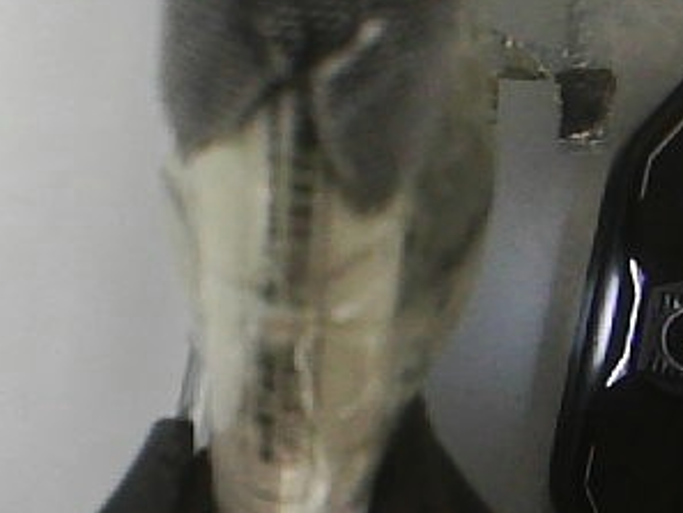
> Check which of the surface at (189,33) and the surface at (589,166) is farther from the camera.
The surface at (589,166) is further.
> Taking the surface at (451,477) as the reference, how far behind it is the surface at (658,410) in depth?
Approximately 78 centimeters.
> How much is the distance from the surface at (467,364) to the surface at (438,83)?
It's about 96 centimeters.
> Straight-line distance, the surface at (451,477) to the surface at (589,166)?
Around 96 centimeters, point to point.
> Find the real distance, not the image one, between the surface at (658,410) and the surface at (612,293).
Estimated: 11 centimeters.
